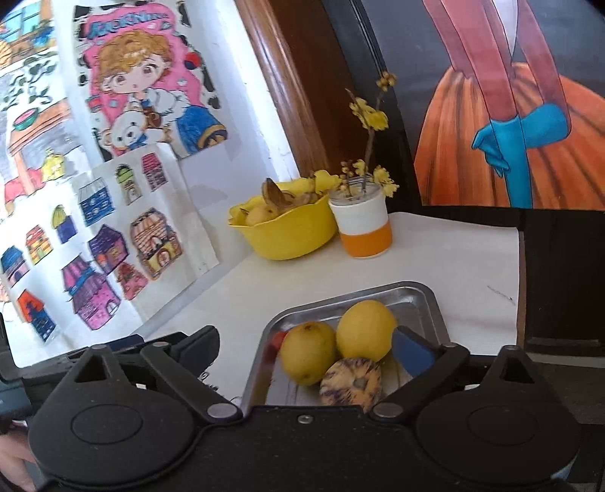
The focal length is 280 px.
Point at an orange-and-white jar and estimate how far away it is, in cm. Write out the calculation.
Pixel: (362, 217)
Opposite edges: (338, 226), (386, 210)
Apparent size = √((386 − 338)² + (226 − 210)²) = 51 px
True size ≈ 7.4 cm
Distance = focal length × true size / apparent size = 280 × 7.4 / 51 = 40.6 cm
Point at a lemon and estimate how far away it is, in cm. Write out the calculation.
Pixel: (307, 351)
Opposite edges: (280, 355), (335, 351)
Apparent size = √((335 − 280)² + (355 − 351)²) = 55 px
True size ≈ 5.1 cm
Distance = focal length × true size / apparent size = 280 × 5.1 / 55 = 26.0 cm
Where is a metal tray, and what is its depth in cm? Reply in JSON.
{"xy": [412, 303], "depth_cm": 29.4}
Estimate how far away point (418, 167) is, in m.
0.633
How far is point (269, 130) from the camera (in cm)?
55.6
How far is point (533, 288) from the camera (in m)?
0.600
